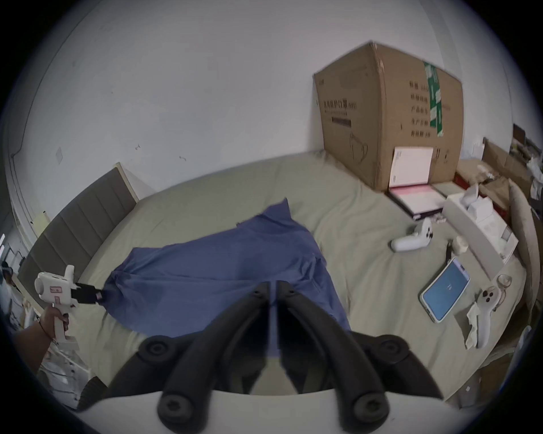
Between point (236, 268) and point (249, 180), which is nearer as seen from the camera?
point (236, 268)

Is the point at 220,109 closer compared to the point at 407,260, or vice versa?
the point at 407,260

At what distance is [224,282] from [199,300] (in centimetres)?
6.8

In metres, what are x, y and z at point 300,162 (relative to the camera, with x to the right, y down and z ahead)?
(0.151, -0.285, 0.807)

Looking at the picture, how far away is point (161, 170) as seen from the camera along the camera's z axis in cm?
96.7

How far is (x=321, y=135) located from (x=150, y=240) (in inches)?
42.35

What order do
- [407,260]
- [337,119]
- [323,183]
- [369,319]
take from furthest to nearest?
[337,119]
[323,183]
[407,260]
[369,319]

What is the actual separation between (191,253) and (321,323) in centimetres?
43.1

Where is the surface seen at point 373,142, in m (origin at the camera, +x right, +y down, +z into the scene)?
(0.328, -0.239, 0.419)

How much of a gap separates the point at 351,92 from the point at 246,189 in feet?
1.885

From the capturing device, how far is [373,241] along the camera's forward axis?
324 mm

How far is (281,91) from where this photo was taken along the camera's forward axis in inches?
29.58

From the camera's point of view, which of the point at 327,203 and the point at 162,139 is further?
the point at 162,139

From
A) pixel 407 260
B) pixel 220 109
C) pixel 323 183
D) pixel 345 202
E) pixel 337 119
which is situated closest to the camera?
pixel 407 260

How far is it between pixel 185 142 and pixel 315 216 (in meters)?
0.940

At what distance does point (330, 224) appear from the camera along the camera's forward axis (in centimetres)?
39.9

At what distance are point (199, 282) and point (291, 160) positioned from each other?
759 mm

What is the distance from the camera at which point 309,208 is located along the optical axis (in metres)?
0.469

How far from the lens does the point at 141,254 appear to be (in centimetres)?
44.6

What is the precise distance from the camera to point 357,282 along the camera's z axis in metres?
0.260

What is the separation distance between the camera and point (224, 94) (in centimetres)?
73.9

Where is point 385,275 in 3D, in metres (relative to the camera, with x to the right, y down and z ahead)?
(0.223, 0.115, 0.252)

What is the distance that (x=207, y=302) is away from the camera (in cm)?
28.6
